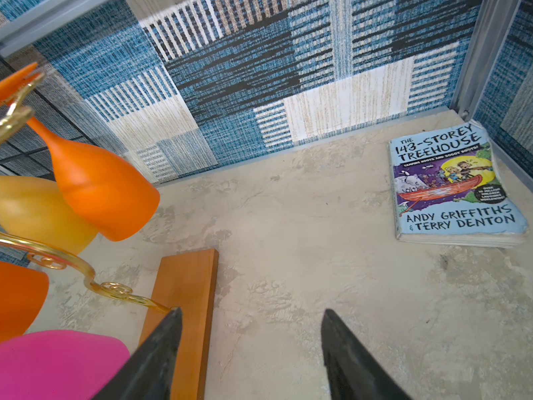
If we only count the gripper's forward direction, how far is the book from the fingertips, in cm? 24.3
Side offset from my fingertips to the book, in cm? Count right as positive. 29.7
